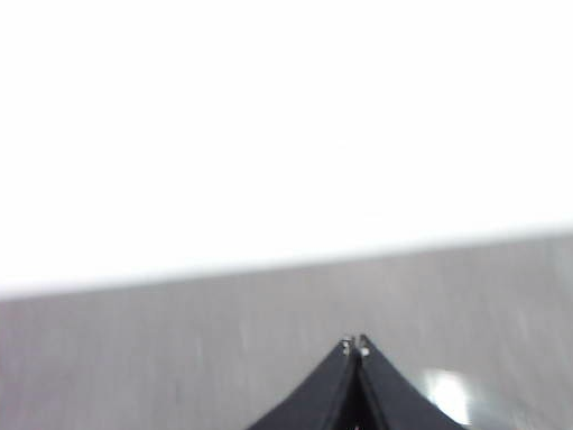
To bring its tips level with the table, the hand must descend fifteen inches.
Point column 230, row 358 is zero inches above the table.
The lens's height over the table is eighteen inches.
